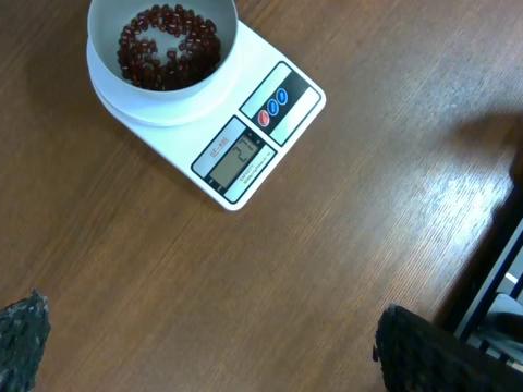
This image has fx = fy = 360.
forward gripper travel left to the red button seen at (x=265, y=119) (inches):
10.7
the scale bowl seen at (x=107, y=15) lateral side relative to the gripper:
left
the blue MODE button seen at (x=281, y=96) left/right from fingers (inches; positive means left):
-2.4
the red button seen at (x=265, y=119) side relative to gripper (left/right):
right
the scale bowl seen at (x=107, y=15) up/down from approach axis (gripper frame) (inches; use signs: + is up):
3.1
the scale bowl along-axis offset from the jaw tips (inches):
10.5
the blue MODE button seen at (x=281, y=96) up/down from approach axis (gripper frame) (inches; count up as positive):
0.3
